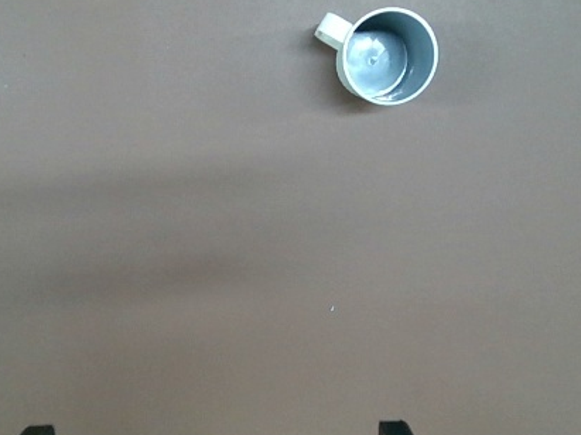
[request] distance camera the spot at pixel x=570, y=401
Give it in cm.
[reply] I'd estimate 66.8 centimeters.
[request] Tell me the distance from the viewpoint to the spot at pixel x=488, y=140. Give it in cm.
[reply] It's 59.2 centimeters away.
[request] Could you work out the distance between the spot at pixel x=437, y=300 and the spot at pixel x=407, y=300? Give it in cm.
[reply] Looks like 3.4 centimeters.
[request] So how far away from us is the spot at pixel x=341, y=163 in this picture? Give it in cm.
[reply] The camera is 59.6 centimeters from the spot at pixel x=341, y=163.
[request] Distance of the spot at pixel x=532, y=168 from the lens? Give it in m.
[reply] The camera is 0.599 meters from the spot at pixel x=532, y=168.
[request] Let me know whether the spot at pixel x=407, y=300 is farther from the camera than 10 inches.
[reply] Yes.
